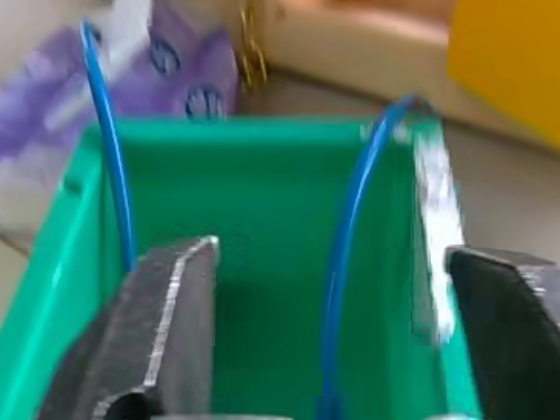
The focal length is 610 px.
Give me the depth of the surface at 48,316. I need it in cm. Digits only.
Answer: 16.0
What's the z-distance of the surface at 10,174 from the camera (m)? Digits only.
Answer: 0.262
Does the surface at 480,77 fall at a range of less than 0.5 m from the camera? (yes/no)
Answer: yes
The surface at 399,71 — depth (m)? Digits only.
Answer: 0.324
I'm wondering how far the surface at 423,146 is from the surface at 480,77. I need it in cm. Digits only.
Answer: 9.5
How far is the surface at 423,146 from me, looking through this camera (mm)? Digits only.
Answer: 206
